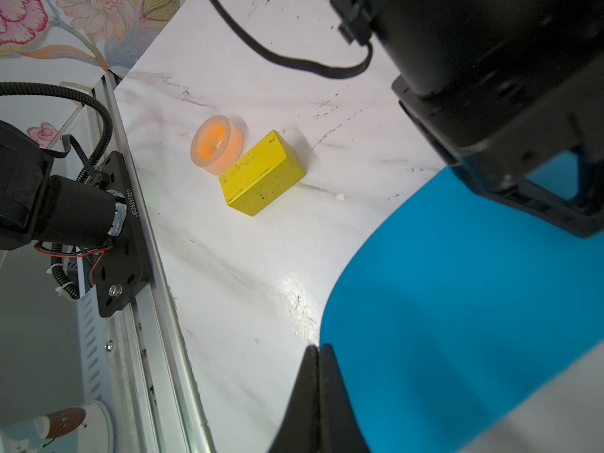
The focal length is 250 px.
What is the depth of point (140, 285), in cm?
25.0
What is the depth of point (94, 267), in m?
0.28
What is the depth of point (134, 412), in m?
0.21
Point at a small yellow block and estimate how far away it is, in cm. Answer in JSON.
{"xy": [261, 175], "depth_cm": 18.6}
